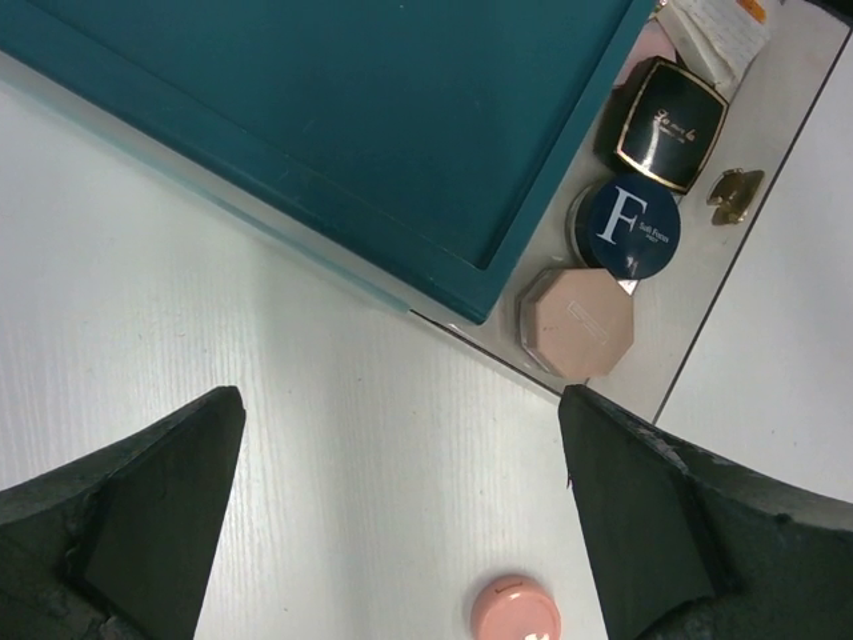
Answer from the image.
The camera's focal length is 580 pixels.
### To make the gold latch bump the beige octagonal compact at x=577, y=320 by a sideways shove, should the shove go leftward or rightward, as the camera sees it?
Leftward.

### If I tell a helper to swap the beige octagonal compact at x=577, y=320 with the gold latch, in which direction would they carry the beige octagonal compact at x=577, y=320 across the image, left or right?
Right.

